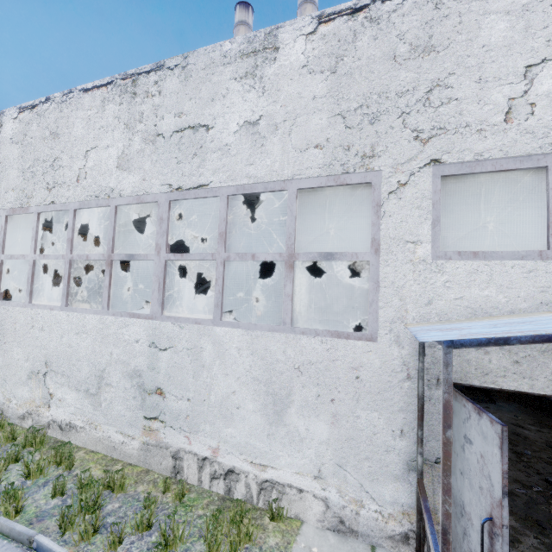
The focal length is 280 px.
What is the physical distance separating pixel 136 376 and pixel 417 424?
15.9 ft

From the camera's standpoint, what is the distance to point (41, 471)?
186 inches

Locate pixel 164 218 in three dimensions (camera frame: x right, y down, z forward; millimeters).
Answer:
(-2189, -1124, 5410)

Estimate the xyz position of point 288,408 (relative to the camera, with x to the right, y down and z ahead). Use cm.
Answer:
(19, 204, 426)

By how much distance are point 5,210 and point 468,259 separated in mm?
10421

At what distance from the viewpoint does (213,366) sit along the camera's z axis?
4762 millimetres

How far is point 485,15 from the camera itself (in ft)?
12.2

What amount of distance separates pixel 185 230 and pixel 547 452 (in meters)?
17.8

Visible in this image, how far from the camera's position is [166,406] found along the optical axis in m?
5.04

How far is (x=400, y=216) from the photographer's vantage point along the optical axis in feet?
12.8

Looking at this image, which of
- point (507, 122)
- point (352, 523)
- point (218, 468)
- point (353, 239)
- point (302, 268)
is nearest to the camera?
point (507, 122)

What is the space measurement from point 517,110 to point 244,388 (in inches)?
214

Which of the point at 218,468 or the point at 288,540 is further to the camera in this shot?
the point at 218,468

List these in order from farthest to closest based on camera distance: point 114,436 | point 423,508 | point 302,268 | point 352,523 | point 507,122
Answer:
point 302,268 → point 114,436 → point 352,523 → point 507,122 → point 423,508

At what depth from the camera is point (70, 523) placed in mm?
3734

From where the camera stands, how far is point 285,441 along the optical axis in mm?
4242

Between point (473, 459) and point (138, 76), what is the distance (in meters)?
8.47

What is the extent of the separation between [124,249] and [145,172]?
849 inches

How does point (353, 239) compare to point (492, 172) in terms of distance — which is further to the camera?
point (353, 239)

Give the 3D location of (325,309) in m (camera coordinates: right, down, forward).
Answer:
(4.00, 2.68, 22.25)

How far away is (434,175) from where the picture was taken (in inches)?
151

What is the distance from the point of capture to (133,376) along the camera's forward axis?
17.6ft

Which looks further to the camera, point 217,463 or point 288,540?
point 217,463
